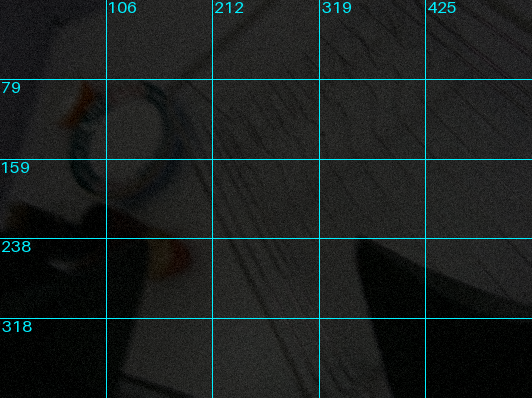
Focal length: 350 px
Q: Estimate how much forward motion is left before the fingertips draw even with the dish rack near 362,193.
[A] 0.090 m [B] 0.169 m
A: [B]
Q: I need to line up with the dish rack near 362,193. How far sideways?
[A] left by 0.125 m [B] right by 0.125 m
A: [B]
